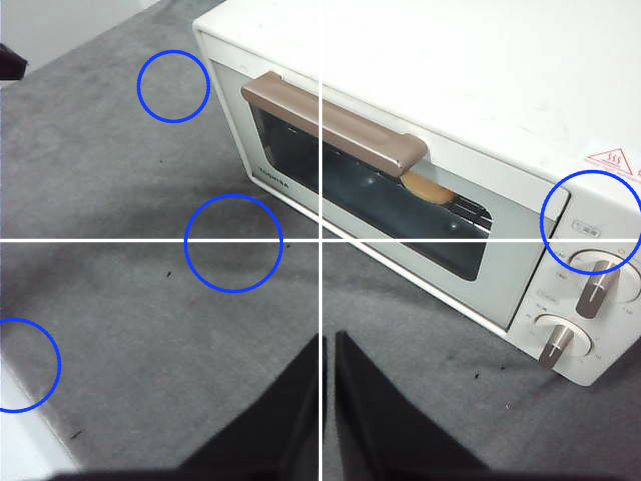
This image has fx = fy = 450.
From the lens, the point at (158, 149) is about 582 mm away.
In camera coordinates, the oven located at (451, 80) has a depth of 272 mm.
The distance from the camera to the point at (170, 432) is 370 mm.
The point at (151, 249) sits 486 mm from the camera.
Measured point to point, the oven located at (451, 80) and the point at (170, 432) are 338 mm apart.
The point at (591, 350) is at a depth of 294 mm.
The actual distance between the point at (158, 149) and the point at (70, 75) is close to 263 mm.
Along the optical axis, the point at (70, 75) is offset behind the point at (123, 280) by 242 mm.
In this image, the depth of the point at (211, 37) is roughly 352 mm.
